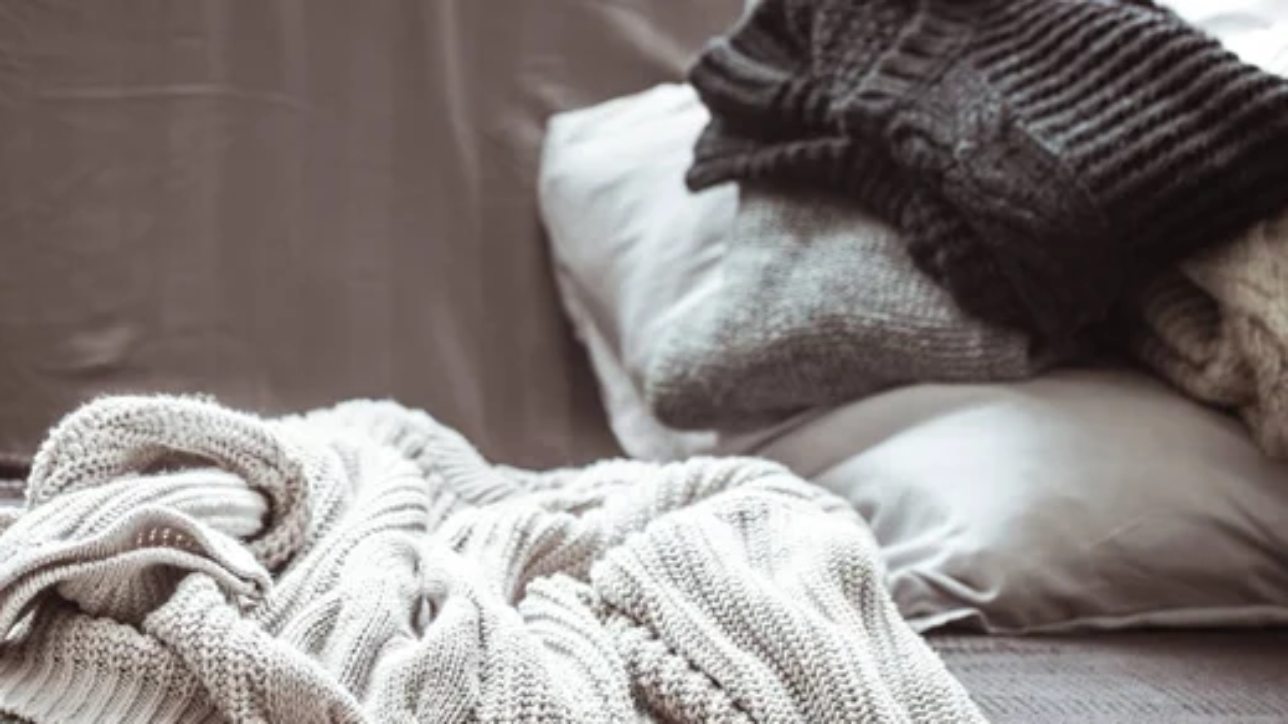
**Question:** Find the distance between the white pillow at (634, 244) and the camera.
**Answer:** 3.14 m

